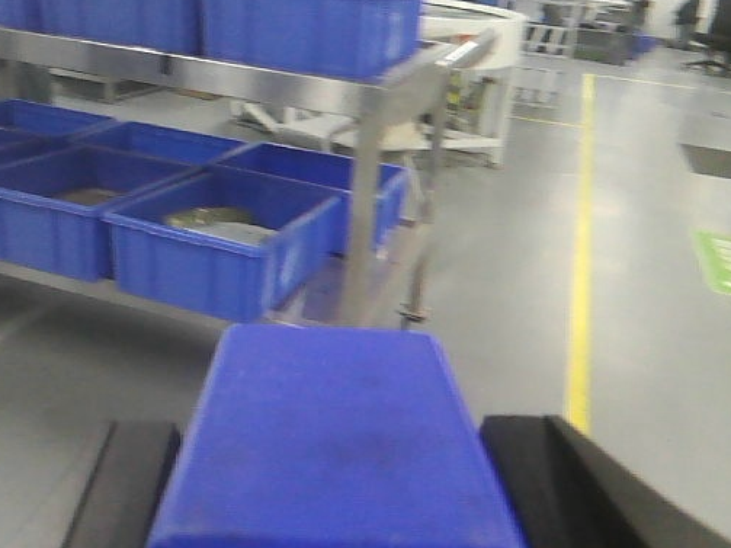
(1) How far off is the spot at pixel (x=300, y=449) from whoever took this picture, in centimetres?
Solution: It's 10.0 centimetres away.
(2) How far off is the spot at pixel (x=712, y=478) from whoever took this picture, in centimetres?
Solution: It's 183.6 centimetres away.
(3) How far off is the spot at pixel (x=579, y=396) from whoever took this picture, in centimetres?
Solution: It's 212.0 centimetres away.
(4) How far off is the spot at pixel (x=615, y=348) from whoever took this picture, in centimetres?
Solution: It's 240.9 centimetres away.
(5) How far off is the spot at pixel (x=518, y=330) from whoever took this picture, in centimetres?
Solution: It's 244.8 centimetres away.
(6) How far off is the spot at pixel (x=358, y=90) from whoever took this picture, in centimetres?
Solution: It's 115.1 centimetres away.
